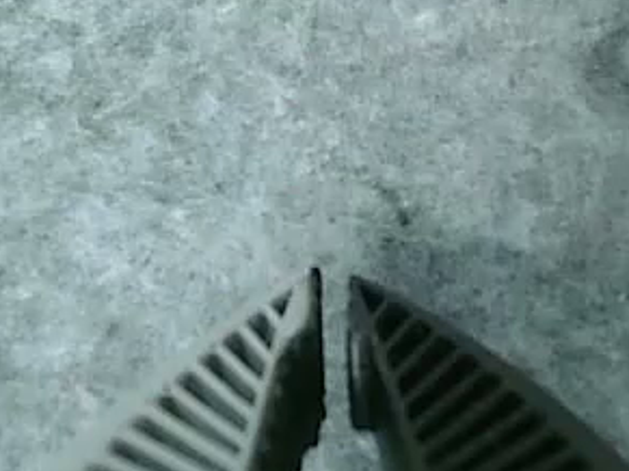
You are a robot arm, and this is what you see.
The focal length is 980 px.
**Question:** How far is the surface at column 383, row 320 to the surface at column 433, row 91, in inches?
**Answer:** Best guess: 1.8 in.

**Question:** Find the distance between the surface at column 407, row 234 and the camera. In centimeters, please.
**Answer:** 15.3 cm from the camera.

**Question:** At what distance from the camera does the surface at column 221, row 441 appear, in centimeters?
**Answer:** 10.4 cm.

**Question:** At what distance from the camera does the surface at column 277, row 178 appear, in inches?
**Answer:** Somewhere near 6.1 in.

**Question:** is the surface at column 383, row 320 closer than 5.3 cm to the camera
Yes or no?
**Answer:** no

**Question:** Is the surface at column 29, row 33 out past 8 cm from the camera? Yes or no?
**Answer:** yes

